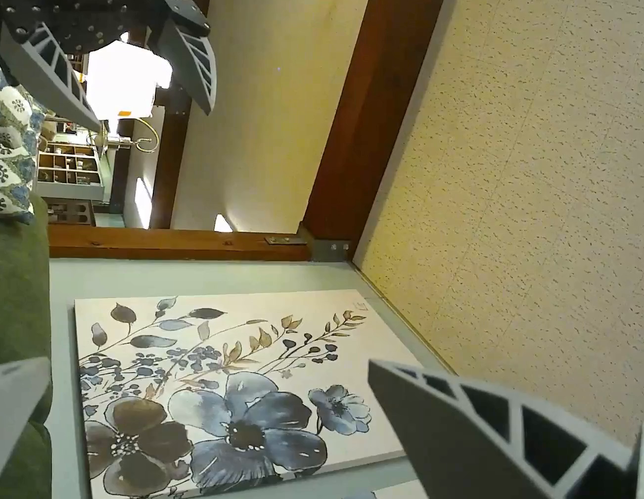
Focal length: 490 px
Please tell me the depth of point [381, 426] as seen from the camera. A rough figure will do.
That's 61in.
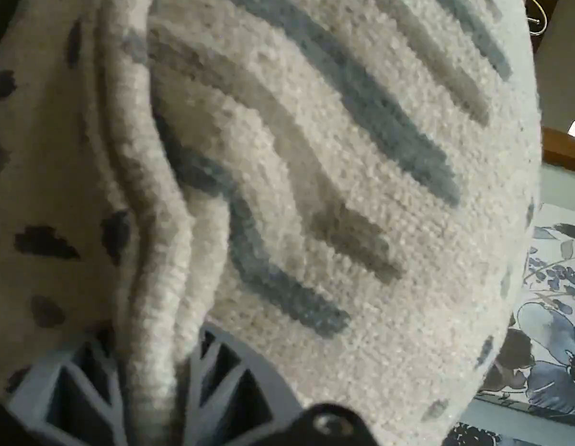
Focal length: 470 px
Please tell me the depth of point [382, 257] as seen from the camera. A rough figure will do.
That's 5in.
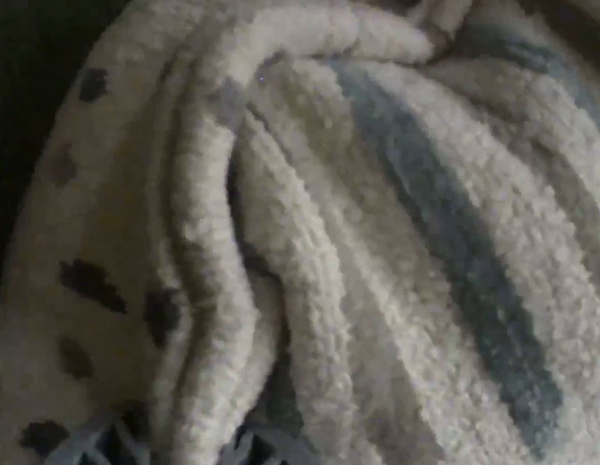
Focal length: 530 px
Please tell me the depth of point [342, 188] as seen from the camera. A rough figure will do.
That's 4in.
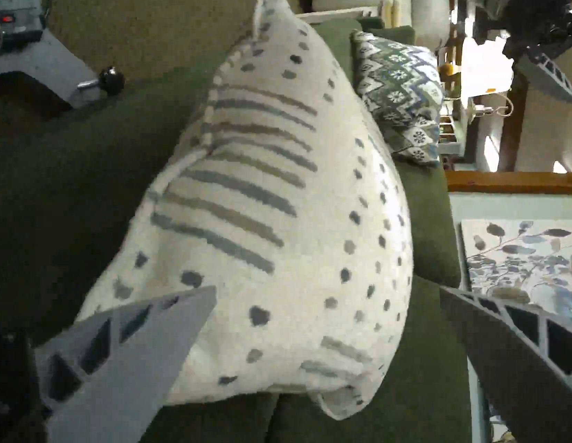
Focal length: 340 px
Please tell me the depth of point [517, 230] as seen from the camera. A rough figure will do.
That's 62in.
